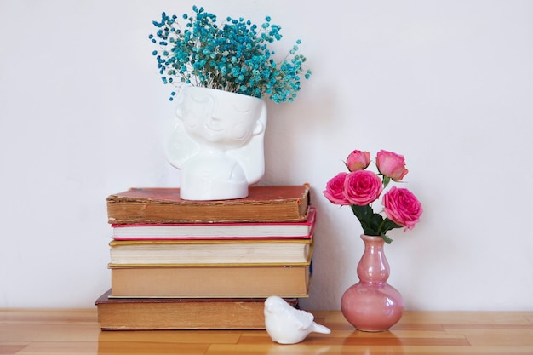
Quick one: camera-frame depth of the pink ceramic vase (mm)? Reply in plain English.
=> I'd estimate 1062 mm.
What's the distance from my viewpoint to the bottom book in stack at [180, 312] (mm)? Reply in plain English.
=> Estimated at 1074 mm.
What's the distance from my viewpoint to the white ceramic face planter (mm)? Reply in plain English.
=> 1101 mm from the camera.
